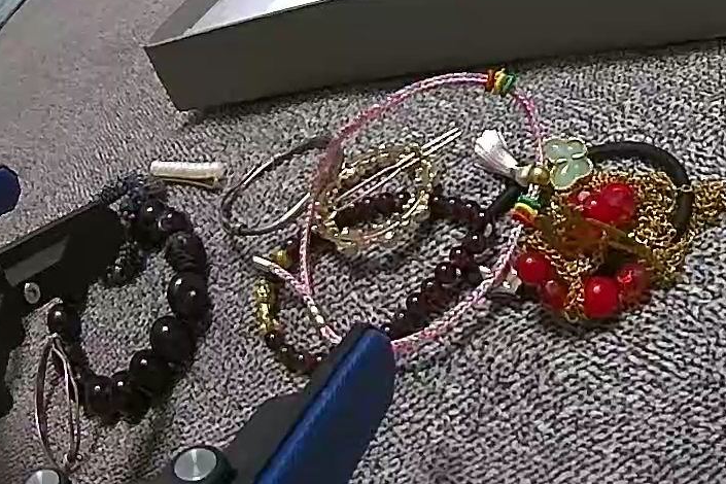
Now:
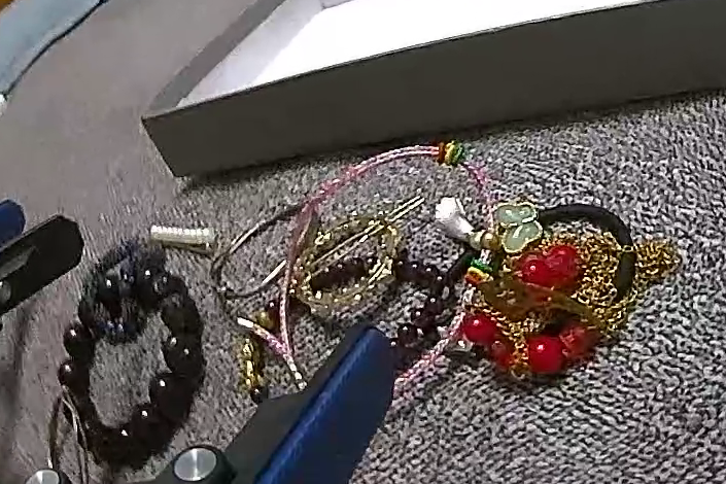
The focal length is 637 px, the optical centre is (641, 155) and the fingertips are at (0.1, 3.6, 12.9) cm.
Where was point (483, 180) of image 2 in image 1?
[532, 111]
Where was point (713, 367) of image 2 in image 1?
out of view
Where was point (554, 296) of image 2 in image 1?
[612, 233]
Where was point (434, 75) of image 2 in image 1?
[470, 4]
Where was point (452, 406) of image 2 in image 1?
[494, 351]
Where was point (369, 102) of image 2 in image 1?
[397, 31]
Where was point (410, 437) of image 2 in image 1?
[447, 385]
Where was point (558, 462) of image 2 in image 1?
[614, 412]
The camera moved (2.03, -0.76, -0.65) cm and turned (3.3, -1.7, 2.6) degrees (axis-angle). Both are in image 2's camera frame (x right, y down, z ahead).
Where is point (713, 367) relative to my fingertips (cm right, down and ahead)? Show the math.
In image 1: out of view, so can't triangulate
Depth by eye ≈ 14.5 cm
Right of the camera ≈ 1.7 cm
Down from the camera ≈ 5.0 cm
From the fingertips = (right, down, depth) − fingertips = (1.7, 5.0, 14.5) − (0.1, 3.6, 12.9) = (1.6, 1.4, 1.6) cm
If I closed now, would that point be between the fingertips? maybe
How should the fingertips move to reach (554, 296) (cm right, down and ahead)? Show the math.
In image 1: (612, 233)
Lens distortion: small
Without the rotation = (612, 233) rotated by (-3.3, 1.7, -2.6) degrees = (635, 271)
Parallax in x = 635 − 554 = 81 px
Pixels from centre = 635 − 641 = -6 px
Depth = (focal length × move right − pixels from centre × move ahead) / parallax = (637 × 2.03 − (-6) × (-0.65)) / 81 = (1293.11 − 3.9) / 81 = 1289.21 / 81 = 15.9 cm
Right of the camera = (x − centre x) × depth / focal length = (554 − 641) × 15.9 / 637 = -2.2 cm
Down from the camera = (y − centre y) × depth / focal length = (296 − 155) × 15.9 / 637 = 3.5 cm
From the fingertips = (right, down, depth) − fingertips = (-2.2, 3.5, 15.9) − (0.1, 3.6, 12.9) = (-2.3, -0.1, 3.0) cm
If I closed now, would that point be between the fingertips? no
